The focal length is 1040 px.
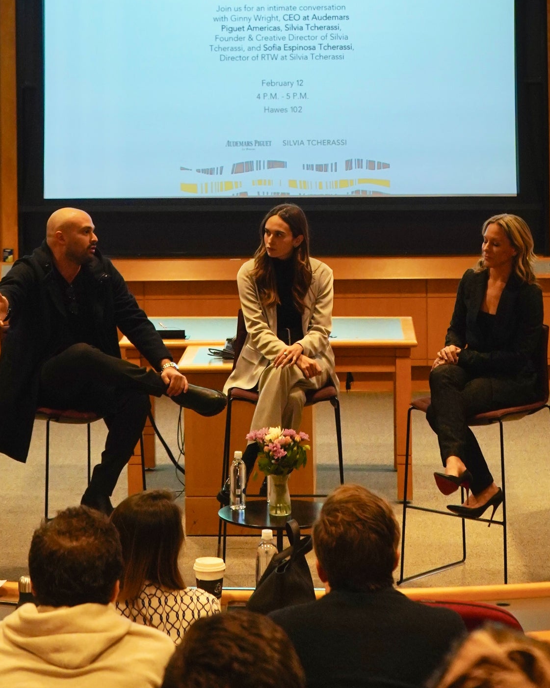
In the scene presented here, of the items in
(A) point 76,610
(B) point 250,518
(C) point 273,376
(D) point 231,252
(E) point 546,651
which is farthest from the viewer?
(D) point 231,252

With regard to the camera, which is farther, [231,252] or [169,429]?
[231,252]

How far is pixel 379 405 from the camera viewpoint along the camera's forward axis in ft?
22.9

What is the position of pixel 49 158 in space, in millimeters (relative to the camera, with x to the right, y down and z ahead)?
(-1607, -1317, 7319)

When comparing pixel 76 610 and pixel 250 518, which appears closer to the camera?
pixel 76 610

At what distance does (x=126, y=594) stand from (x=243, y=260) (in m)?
5.24

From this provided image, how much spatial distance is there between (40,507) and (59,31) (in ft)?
12.6

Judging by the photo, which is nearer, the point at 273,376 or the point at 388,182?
the point at 273,376

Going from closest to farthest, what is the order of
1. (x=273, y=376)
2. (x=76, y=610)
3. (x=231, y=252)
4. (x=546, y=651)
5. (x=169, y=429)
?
(x=546, y=651), (x=76, y=610), (x=273, y=376), (x=169, y=429), (x=231, y=252)

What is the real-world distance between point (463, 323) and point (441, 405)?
467 millimetres

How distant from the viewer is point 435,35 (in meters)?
7.23

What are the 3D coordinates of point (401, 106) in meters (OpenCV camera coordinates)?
(0.89, -1.68, 7.30)

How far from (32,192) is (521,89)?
3521mm

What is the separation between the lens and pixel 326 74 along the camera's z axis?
7249 mm

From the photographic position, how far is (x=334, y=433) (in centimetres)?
621

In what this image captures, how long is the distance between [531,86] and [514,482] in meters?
3.30

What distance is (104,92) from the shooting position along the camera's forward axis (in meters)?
7.27

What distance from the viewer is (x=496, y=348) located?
4044 mm

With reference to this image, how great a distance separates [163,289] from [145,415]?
326cm

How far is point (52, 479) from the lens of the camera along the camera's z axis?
528cm

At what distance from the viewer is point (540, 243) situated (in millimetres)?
7362

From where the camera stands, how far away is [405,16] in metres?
7.22

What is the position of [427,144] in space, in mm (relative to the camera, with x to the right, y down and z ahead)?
(1079, -1408, 7306)
